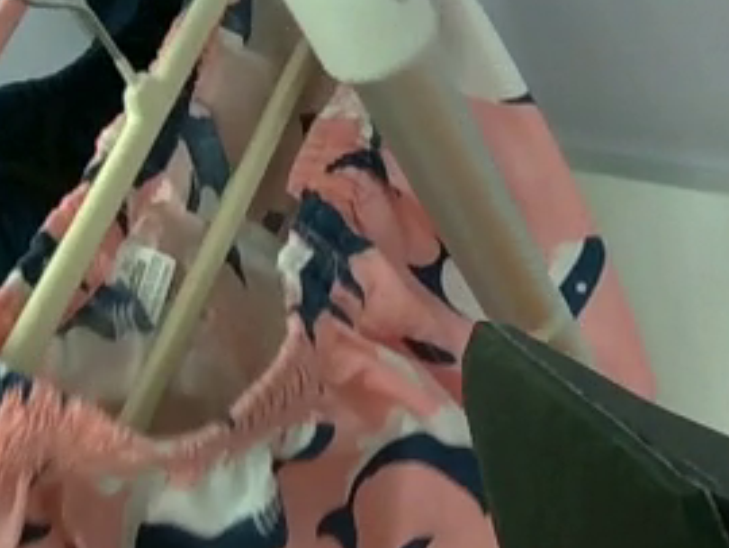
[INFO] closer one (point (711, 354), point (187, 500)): Point (187, 500)
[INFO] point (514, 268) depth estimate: 28.0 centimeters
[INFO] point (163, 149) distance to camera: 34.8 centimeters
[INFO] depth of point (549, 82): 74.3 centimeters
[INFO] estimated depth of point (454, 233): 26.7 centimeters
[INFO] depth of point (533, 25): 69.9 centimeters
